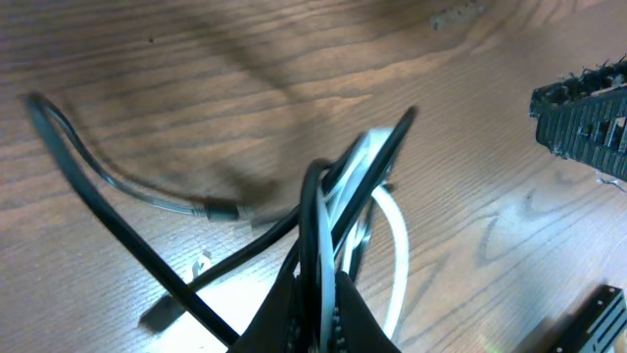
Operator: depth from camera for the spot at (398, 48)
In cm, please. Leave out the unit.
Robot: 30.0
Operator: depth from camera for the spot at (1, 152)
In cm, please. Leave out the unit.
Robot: 18.2
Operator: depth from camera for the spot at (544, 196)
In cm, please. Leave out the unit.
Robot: 40.5
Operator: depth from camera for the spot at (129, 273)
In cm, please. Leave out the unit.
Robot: 21.0
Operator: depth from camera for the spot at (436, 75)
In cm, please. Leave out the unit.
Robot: 32.1
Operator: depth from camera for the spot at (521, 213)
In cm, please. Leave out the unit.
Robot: 38.5
